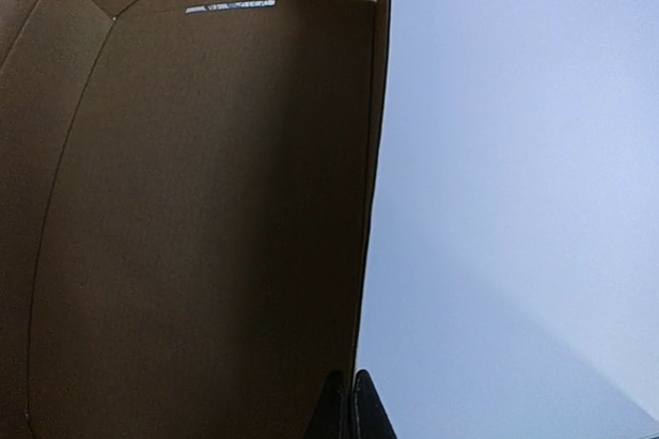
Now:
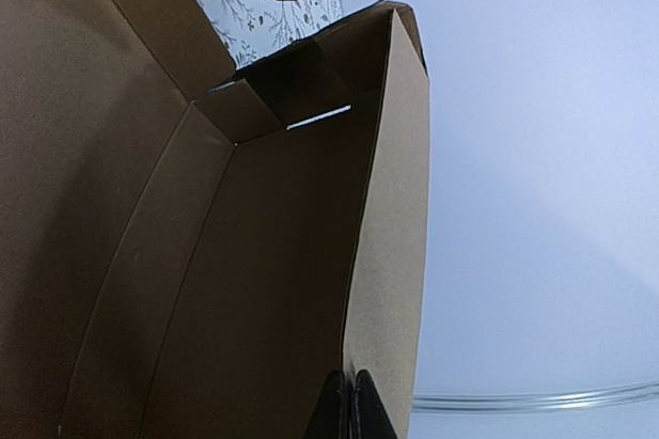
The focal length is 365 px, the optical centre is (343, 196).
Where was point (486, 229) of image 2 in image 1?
[420, 299]
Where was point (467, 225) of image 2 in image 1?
[400, 294]
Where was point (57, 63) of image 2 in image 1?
out of view
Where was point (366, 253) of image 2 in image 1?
moved
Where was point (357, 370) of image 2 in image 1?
on the gripper
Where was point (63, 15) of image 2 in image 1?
out of view
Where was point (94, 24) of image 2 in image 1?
out of view
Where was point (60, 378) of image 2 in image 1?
out of view
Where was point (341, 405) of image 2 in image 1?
on the gripper
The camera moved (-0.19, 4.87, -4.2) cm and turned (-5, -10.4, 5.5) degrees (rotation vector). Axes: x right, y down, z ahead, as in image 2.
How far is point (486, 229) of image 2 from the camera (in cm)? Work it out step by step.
Same point in image 1: (420, 299)
Lens distortion: too large to triangulate
Depth by eye ≈ 63.1 cm
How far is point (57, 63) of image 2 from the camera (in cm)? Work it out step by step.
Same point in image 1: out of view, so can't triangulate
Depth by eye ≈ 15.6 cm
